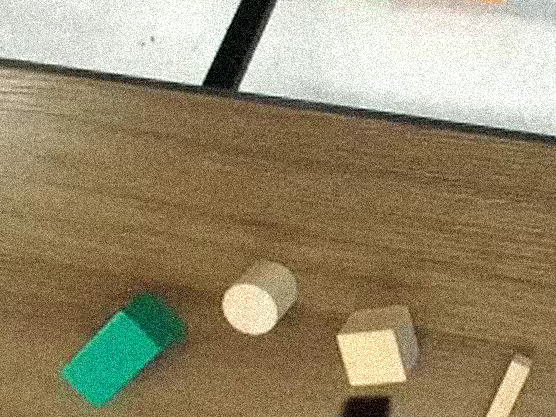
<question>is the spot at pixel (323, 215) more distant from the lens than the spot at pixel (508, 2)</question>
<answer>No</answer>
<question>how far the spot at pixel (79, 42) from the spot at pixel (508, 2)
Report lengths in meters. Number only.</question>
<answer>0.507</answer>
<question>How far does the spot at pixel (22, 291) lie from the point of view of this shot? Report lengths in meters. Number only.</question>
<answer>0.609</answer>
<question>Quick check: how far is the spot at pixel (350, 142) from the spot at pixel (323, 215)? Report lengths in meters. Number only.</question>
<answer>0.043</answer>
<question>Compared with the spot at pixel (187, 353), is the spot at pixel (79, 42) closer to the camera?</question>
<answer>No</answer>
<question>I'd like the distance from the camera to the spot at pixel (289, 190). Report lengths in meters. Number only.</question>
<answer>0.524</answer>
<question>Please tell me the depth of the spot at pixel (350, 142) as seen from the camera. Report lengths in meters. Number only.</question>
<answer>0.501</answer>
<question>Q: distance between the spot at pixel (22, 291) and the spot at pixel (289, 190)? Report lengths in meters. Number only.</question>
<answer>0.177</answer>
